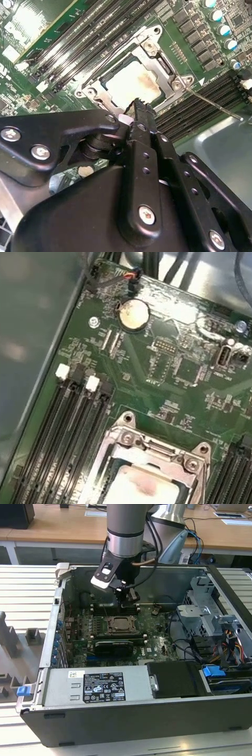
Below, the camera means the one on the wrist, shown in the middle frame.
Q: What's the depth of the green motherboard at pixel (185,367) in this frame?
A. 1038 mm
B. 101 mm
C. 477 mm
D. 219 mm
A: D
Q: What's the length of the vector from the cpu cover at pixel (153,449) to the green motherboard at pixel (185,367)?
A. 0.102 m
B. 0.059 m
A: B
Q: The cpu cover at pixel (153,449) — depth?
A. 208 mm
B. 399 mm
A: A
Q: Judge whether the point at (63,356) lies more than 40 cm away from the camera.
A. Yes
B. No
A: B
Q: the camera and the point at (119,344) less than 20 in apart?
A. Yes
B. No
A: A
